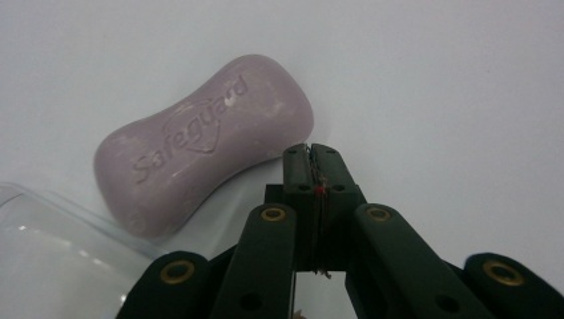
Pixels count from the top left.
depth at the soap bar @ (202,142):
11 cm.
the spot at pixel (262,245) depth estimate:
6 cm.
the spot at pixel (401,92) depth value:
15 cm.
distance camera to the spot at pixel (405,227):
7 cm.
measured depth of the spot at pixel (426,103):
15 cm.
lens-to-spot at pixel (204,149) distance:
11 cm.
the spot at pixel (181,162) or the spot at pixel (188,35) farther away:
The spot at pixel (188,35).
